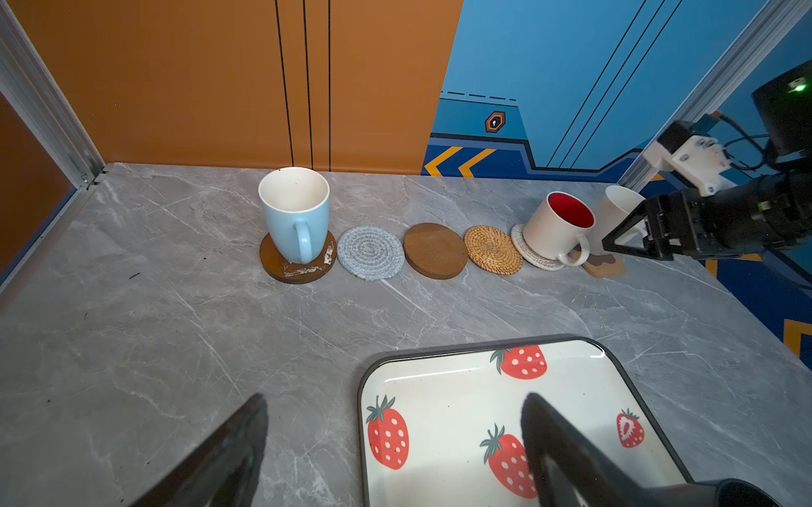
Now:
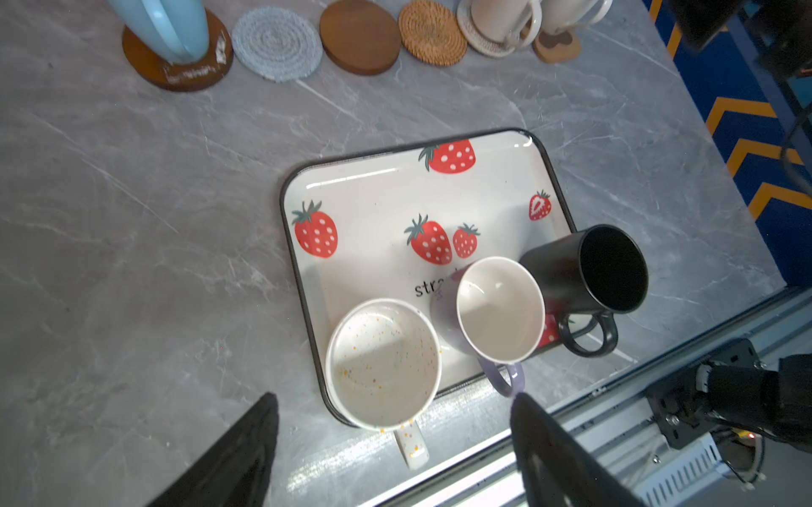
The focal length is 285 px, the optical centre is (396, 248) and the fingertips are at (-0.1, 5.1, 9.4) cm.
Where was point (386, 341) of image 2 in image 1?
out of view
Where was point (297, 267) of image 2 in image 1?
[366, 478]
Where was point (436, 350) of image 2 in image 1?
out of view
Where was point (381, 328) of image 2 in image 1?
out of view
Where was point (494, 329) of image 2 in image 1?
out of view
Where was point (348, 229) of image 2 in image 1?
[420, 433]
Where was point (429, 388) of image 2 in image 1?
out of view
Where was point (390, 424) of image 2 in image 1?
out of view
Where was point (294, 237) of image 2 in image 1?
[366, 439]
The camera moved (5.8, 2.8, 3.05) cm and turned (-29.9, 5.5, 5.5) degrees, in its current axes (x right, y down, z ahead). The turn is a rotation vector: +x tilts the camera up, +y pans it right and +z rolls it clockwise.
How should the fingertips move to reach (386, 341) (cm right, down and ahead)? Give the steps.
Match in image 1: out of view, so can't triangulate
Estimated depth ≈ 30.3 cm
Right of the camera ≈ -1.0 cm
Down from the camera ≈ 9.3 cm
Offset = (right, down, depth) − fingertips = (-1.0, 9.3, 30.3) − (-0.1, 5.1, 9.4) = (-0.9, 4.2, 20.9) cm
Would closing now pinch that exact spot? no
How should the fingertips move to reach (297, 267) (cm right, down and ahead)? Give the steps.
Match in image 1: (366, 478)
Lens distortion: small
Without the rotation = (366, 478) rotated by (29.9, -5.5, -5.5) degrees = (358, 297)
Parallax in x = 358 − 297 = 61 px
Pixels from centre = 358 − 396 = -38 px
Depth = (focal length × move right − pixels from centre × move ahead) ÷ parallax = (285 × 5.8 − (-38) × 3.05) ÷ 61 = (1653 − (-115.9)) ÷ 61 = 1768.9 ÷ 61 = 29.0 cm
Right of the camera ≈ -10.0 cm
Down from the camera ≈ 1.8 cm
Offset = (right, down, depth) − fingertips = (-10.0, 1.8, 29.0) − (-0.1, 5.1, 9.4) = (-9.9, -3.3, 19.6) cm
Would closing now pinch that exact spot? no
